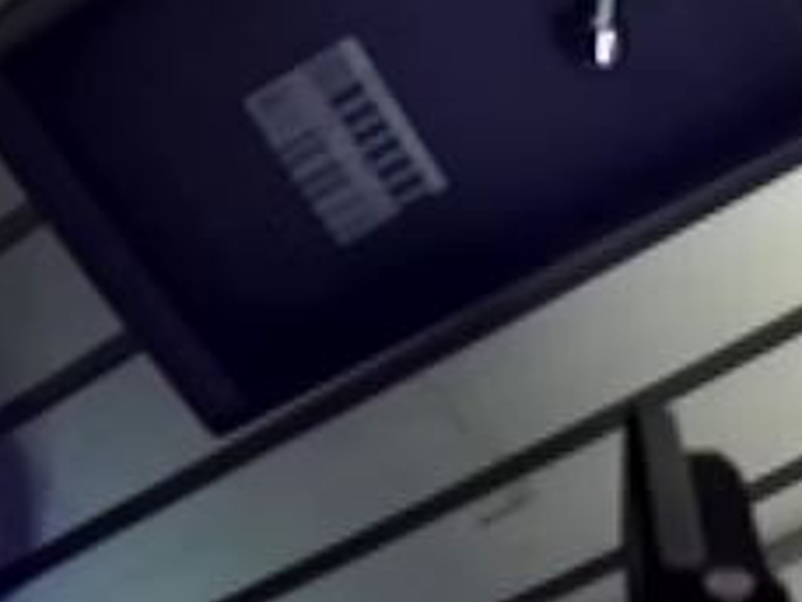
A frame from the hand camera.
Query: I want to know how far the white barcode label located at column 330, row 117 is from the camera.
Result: 35.8 cm
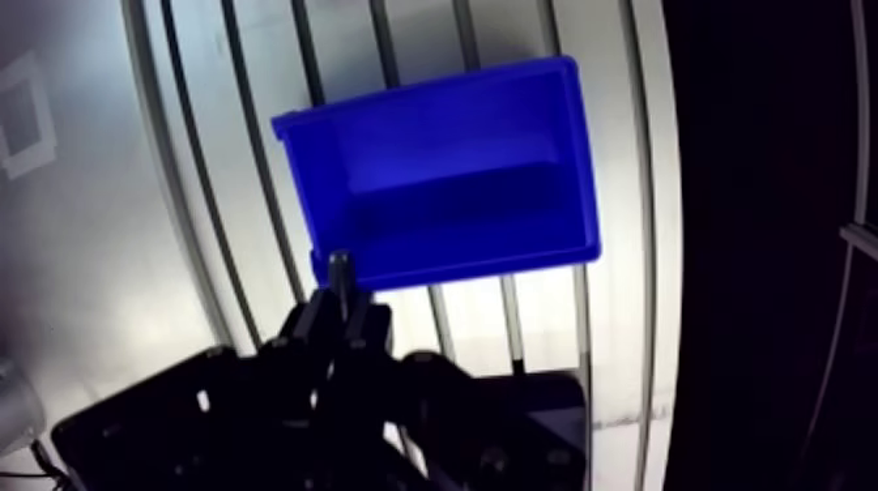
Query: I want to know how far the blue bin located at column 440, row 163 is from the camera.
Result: 30.7 cm
